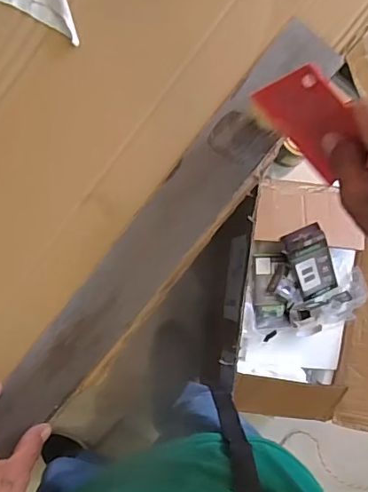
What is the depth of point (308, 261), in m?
0.96
